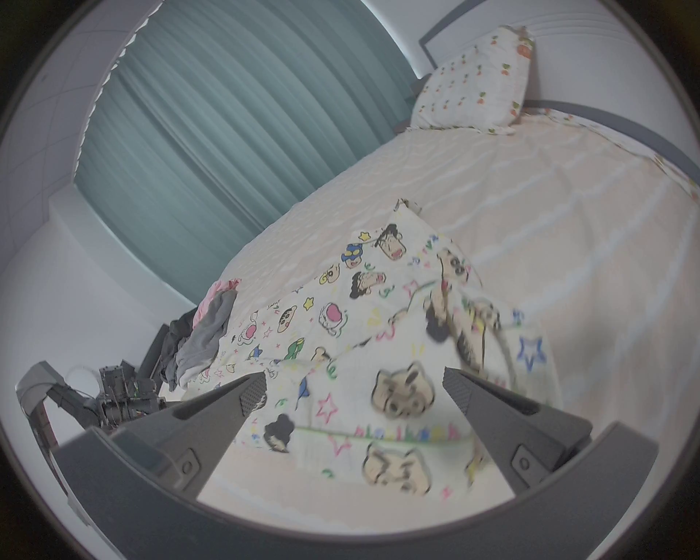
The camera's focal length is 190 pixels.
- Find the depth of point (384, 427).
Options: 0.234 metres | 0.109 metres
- 0.109 metres
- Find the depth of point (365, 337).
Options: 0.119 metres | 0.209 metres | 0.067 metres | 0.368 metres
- 0.209 metres
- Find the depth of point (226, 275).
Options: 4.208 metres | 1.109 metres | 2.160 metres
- 1.109 metres
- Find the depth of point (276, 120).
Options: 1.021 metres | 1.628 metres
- 1.021 metres
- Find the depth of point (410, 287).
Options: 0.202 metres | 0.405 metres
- 0.202 metres
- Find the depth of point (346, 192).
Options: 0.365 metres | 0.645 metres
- 0.645 metres
